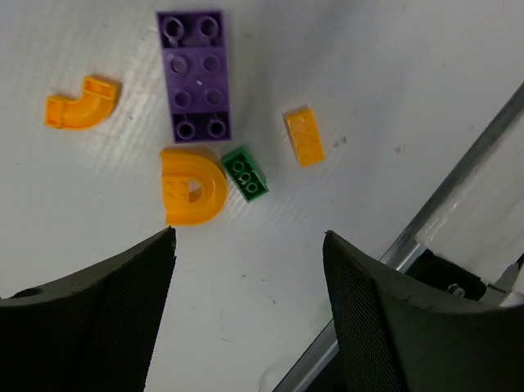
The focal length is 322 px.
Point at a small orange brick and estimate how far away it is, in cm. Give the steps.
Position in the image: (303, 137)
Edge pixels: (296, 109), (314, 164)
Apparent size = sqrt((314 - 296)**2 + (164 - 109)**2) = 58 px
Actual size ~ 3.5 cm
Distance = focal length * actual size / apparent size = 322 * 3.5 / 58 = 19.4 cm
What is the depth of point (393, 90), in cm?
19.3
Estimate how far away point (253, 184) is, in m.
0.202
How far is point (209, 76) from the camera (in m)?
0.161
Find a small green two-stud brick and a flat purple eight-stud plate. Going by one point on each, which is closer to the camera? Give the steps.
Small green two-stud brick: pixel (245, 174), depth ~ 19.8 cm
Flat purple eight-stud plate: pixel (194, 75), depth ~ 16.0 cm
Comparison: 16.0 < 19.8
Closer to the camera: flat purple eight-stud plate
